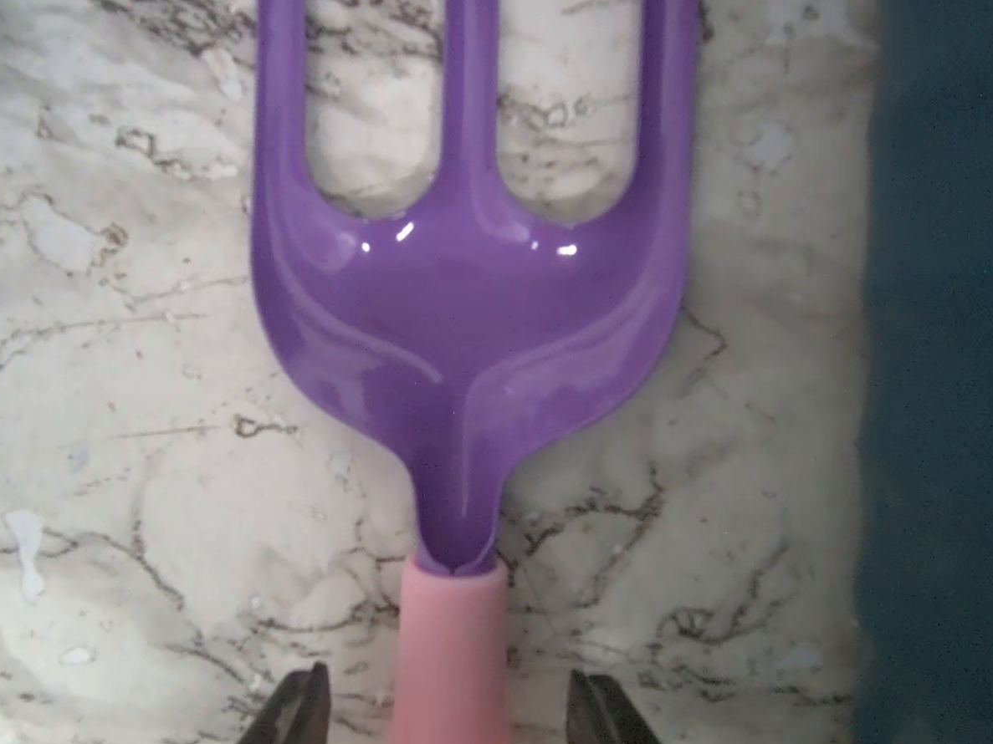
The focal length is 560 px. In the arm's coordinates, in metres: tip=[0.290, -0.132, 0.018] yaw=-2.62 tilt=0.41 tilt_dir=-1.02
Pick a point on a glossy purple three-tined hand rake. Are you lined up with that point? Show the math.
Glossy purple three-tined hand rake: pixel (468, 300)
Where the gripper would land: (443, 694)
Gap right in the image ≈ 0.004 m
Gap up in the image ≈ 0.062 m
Image right, in the arm's axes = (cos(yaw), sin(yaw)) = (cos(-2.62), sin(-2.62)) = (-0.867, -0.498)
Image up, in the arm's axes = (-sin(yaw), cos(yaw)) = (0.498, -0.867)
Move = gap right × image right + gap up × image up = 0.004 × (-0.867, -0.498) + 0.062 × (0.498, -0.867) = (0.027, -0.056) m
Goal = tip + move = (0.290, -0.132) + (0.027, -0.056) = (0.317, -0.188) m
Length of the move = √(0.027² + (-0.056)²) = 0.062 m
Lined up (within 0.02 m)? 0.062 ≥ 0.02, so no
